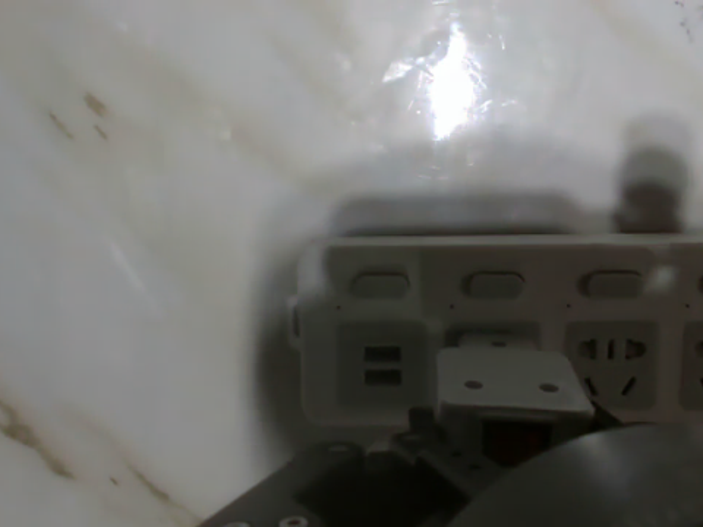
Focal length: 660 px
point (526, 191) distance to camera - 262 millimetres
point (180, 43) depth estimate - 264 millimetres
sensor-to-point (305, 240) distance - 273 millimetres
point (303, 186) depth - 270 millimetres
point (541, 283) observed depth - 236 millimetres
